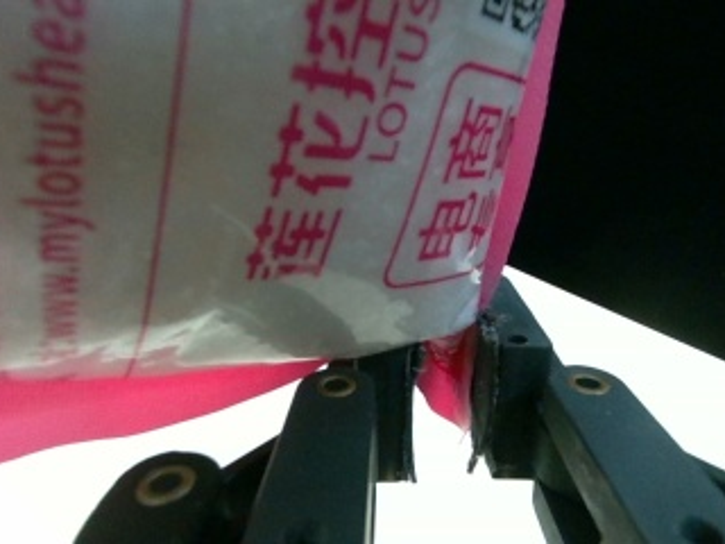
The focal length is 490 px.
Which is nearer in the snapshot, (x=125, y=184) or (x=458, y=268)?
(x=125, y=184)

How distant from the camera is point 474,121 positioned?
0.205 ft

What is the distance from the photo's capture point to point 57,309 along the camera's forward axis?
5.9 cm

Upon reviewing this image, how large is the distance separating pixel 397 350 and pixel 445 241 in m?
0.021

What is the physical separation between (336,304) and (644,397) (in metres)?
0.200

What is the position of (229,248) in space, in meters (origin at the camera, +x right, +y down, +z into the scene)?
(-0.016, -0.003, 0.062)

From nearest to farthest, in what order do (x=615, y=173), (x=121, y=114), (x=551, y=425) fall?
(x=121, y=114), (x=551, y=425), (x=615, y=173)

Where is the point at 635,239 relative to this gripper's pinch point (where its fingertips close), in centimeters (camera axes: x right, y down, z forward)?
(15.9, -2.9, 19.3)

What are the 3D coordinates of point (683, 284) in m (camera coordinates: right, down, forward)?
(0.200, 0.008, 0.294)

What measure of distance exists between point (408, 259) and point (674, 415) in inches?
7.81

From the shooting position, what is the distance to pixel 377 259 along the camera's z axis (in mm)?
70

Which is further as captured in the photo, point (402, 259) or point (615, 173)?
point (615, 173)

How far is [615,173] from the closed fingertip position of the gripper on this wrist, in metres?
0.253

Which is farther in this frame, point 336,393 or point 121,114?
point 336,393

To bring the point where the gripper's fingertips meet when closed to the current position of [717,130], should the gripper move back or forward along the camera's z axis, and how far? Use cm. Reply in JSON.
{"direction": "forward", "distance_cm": 15.8}

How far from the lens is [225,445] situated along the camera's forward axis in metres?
0.179

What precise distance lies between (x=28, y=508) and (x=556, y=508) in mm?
157

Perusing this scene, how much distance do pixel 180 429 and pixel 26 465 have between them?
47 millimetres

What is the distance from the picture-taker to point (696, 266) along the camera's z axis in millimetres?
289

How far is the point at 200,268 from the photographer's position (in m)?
0.063

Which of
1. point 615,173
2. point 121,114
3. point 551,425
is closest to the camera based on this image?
point 121,114

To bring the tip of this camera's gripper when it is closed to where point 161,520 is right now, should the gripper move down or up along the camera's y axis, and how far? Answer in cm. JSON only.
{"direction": "down", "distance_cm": 1.9}

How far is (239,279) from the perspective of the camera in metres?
0.066

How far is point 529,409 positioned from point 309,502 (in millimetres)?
41

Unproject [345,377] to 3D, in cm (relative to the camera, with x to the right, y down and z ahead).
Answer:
(-0.2, 1.6, 7.4)

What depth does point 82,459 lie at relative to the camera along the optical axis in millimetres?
169

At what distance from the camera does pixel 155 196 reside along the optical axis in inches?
2.16
